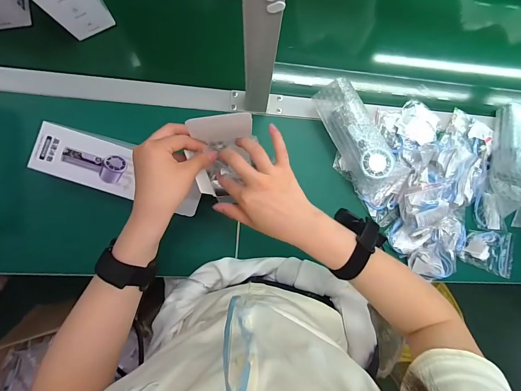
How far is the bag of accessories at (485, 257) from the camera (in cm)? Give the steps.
Edge pixels: (458, 256), (512, 256)
Real size ≈ 10.6 cm
Apparent size = 512 − 458 = 54 px
Focal length ≈ 300 px
Distance from the camera = focal length × real size ÷ apparent size = 300 × 10.6 ÷ 54 = 58.9 cm
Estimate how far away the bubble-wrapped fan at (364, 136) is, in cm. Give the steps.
Edge pixels: (321, 88), (393, 195)
Real size ≈ 23.1 cm
Apparent size = √((393 − 321)² + (195 − 88)²) = 129 px
Distance from the camera = focal length × real size ÷ apparent size = 300 × 23.1 ÷ 129 = 53.7 cm
